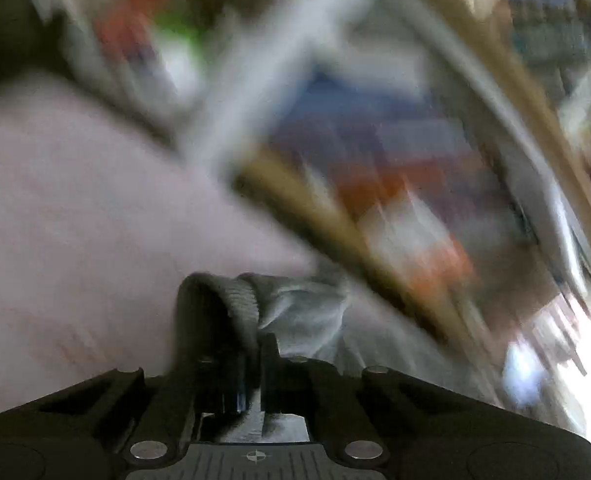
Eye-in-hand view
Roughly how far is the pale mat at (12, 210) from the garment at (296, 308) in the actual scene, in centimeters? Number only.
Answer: 19.8
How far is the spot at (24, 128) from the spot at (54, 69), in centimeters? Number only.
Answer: 11.9
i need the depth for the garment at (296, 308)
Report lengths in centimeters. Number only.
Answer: 17.8
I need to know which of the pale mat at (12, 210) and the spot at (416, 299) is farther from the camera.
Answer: spot at (416, 299)
